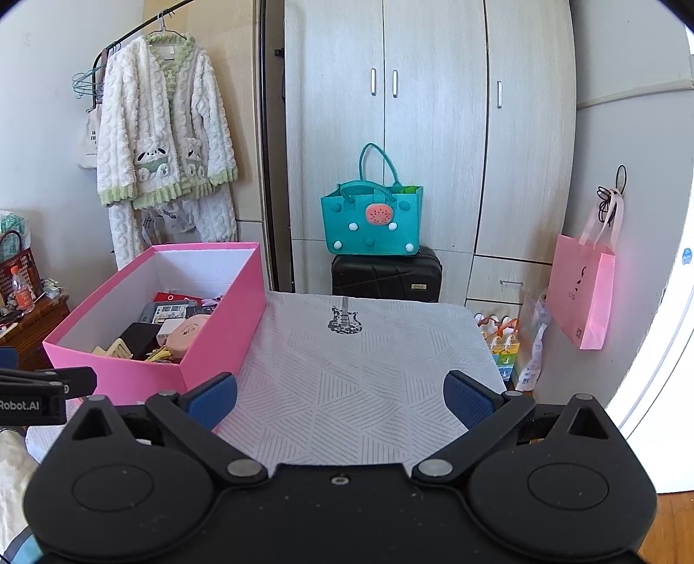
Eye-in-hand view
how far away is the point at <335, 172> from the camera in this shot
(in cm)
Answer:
110.8 centimetres
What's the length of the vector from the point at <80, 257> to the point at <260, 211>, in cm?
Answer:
97.5 centimetres
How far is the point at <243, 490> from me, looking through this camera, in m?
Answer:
0.050 metres
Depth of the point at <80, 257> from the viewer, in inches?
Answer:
48.0 inches
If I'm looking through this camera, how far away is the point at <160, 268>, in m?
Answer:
0.509 metres
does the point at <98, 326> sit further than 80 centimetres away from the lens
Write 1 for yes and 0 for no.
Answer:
0
